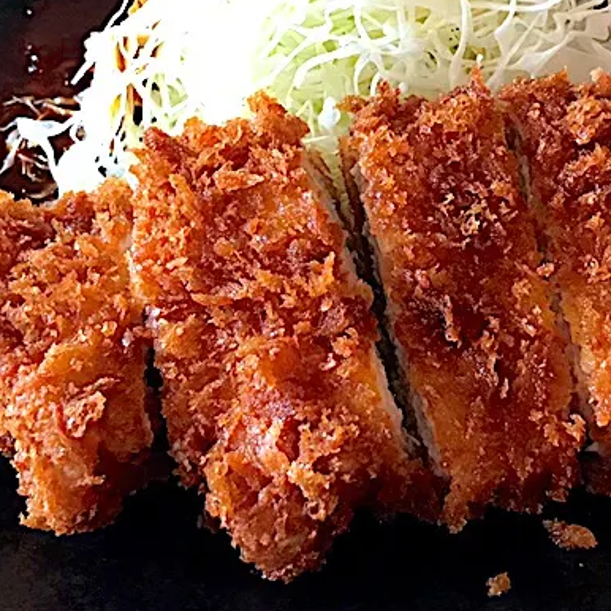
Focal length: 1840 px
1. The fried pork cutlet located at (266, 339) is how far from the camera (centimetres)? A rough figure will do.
The depth is 36cm.
